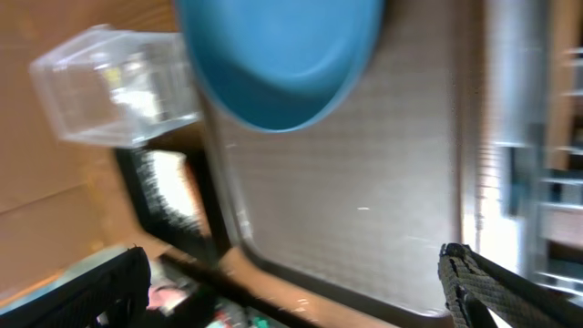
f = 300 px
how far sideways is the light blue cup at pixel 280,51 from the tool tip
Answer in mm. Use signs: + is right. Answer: -10
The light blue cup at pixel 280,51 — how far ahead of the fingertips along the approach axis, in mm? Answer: 230
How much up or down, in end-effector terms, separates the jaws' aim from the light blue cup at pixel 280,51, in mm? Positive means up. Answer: 50
